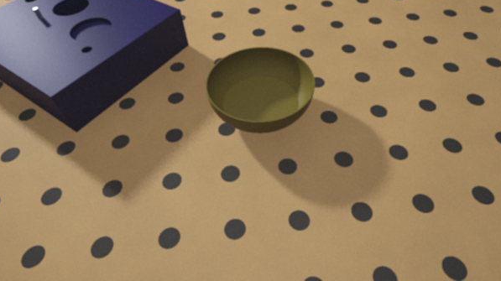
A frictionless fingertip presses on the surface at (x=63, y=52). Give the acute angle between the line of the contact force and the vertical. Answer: ~0°.
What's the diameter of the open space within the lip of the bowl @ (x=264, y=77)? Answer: ~8.4 centimetres.
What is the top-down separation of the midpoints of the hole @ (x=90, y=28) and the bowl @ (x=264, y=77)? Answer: ~16.4 centimetres.
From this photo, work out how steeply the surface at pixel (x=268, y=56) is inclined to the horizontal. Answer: ~79°.
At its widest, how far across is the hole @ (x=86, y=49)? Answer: ~0.9 centimetres.
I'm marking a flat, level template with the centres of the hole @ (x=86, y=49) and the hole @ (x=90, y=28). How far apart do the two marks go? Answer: ~3.1 centimetres.
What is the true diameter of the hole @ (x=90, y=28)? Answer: ~3.6 centimetres.
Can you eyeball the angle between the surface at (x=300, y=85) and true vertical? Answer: ~38°.
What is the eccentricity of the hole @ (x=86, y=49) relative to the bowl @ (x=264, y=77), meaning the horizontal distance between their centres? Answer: ~14.9 centimetres.
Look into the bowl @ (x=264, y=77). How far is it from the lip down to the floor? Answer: ~2.4 centimetres.
